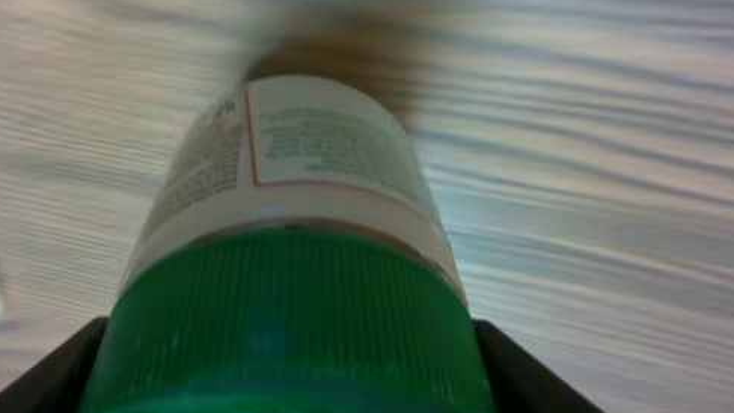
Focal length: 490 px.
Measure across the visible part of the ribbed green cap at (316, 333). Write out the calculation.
True size ≈ 5.6 cm
Edges: (106, 333), (472, 333)
Size in pixels = 472 - 106 = 366 px
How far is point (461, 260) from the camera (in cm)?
17.0
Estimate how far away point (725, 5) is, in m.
0.12
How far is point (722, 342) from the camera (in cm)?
16.4
